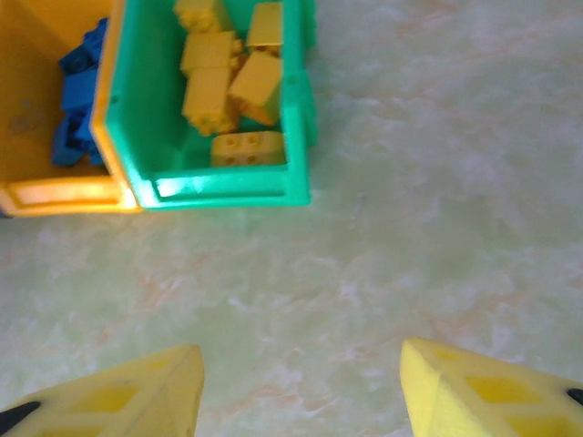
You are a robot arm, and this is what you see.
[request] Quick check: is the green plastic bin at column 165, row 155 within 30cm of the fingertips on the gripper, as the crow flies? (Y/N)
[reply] Y
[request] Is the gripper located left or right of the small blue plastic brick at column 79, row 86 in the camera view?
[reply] right
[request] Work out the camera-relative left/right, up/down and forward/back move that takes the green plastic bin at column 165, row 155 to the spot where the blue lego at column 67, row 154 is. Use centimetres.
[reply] left by 8.8cm, then up by 0.5cm, then forward by 2.2cm
